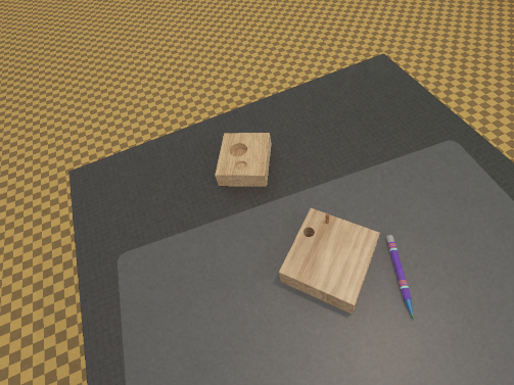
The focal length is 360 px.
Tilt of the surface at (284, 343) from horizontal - 0 deg
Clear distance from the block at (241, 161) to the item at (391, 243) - 9 in
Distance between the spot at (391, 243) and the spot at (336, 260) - 4 in
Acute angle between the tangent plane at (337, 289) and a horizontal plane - 0 deg
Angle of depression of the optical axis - 55 deg
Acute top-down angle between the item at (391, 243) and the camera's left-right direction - 88 deg
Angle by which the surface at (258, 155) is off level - 0 deg
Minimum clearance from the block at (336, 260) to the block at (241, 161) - 4 in
